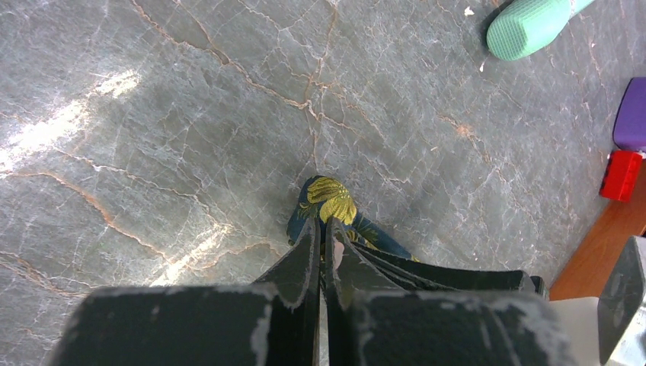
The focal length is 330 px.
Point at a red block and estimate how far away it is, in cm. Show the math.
Location: (625, 163)
Opposite edges: (614, 199), (628, 151)
Span in pixels = sqrt((628 - 614)**2 + (199 - 151)**2) = 50 px
Real span ~ 6.4 cm
Distance = focal length * real span / span in pixels = 330 * 6.4 / 50 = 42.2 cm
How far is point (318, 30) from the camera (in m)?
0.208
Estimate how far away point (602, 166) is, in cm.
42.9
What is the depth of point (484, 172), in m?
0.315
